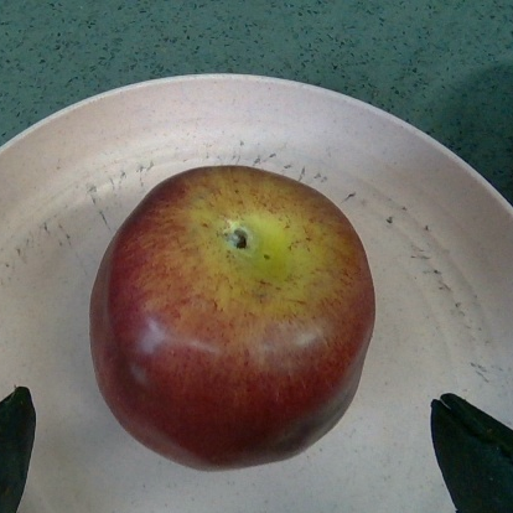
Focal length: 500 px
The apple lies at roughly 0.105m from the camera.
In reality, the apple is 0.066m wide.
